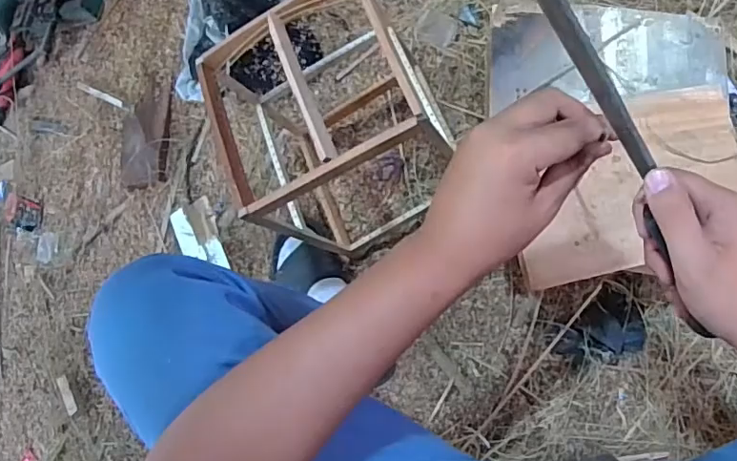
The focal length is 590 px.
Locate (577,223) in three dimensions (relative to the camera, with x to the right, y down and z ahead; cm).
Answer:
(22.5, -0.8, 60.6)

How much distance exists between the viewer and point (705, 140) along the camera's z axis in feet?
1.947

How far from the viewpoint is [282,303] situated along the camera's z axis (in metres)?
0.579

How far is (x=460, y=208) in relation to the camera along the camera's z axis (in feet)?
1.171

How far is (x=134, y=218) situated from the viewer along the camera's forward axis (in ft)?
3.550

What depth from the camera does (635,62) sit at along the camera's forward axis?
2.123 feet

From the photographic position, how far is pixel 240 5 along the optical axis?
977 mm

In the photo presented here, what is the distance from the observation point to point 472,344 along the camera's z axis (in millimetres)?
837

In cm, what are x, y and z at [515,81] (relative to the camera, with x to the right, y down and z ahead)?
(17.0, -17.8, 66.8)

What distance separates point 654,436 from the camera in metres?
0.744

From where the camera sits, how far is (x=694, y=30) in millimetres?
640
